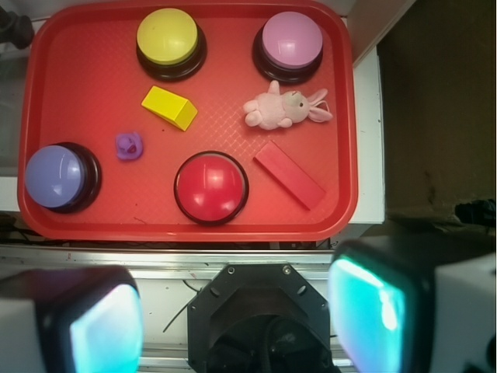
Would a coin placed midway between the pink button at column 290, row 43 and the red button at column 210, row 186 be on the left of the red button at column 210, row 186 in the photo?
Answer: no
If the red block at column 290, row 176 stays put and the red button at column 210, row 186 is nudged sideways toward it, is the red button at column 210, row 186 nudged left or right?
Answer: right
